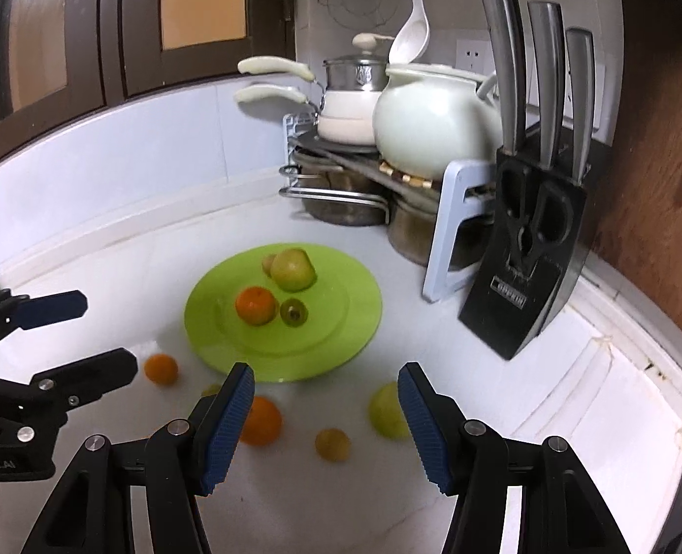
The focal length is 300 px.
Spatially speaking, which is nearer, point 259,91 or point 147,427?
point 147,427

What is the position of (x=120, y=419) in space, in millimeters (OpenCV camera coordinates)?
(-207, 134, 207)

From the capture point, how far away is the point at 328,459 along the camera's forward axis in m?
0.196

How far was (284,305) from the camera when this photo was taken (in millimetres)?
305

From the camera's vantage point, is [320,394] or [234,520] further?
[320,394]

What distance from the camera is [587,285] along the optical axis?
318 millimetres

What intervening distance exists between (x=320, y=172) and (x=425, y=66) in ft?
0.792

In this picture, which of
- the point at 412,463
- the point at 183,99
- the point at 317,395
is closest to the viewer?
the point at 412,463

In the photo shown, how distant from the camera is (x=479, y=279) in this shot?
0.291m

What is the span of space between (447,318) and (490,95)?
259mm

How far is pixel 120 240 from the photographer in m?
0.463

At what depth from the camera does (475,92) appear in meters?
0.243

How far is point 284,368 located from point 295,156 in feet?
1.127

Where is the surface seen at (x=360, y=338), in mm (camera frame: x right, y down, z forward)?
(19, 58, 282)

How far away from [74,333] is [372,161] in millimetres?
466

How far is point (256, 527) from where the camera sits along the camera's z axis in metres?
0.155

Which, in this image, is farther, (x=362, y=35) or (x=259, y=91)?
(x=259, y=91)

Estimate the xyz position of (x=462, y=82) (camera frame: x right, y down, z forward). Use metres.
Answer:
(0.120, -0.190, 0.236)

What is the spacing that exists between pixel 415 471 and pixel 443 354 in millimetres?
126

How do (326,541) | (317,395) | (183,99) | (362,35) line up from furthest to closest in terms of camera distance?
(183,99), (362,35), (317,395), (326,541)

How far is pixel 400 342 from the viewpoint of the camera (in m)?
0.303

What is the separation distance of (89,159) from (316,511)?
0.600 m

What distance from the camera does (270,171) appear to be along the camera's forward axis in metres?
0.576
